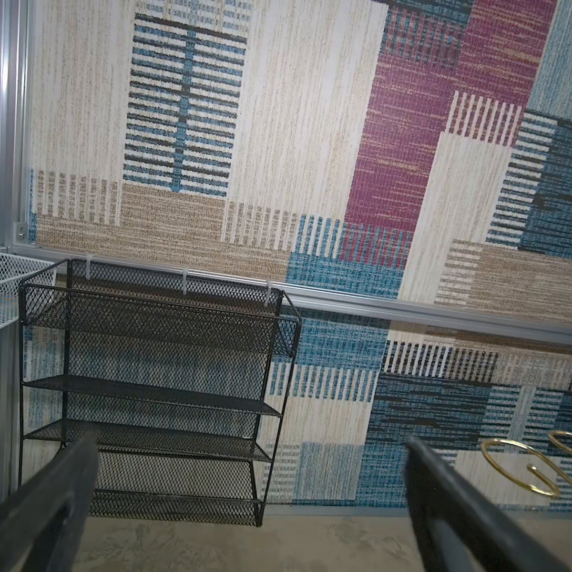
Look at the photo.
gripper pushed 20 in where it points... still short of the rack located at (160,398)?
no
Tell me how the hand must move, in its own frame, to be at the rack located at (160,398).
left 5.4 in, down 11.0 in and forward 11.4 in
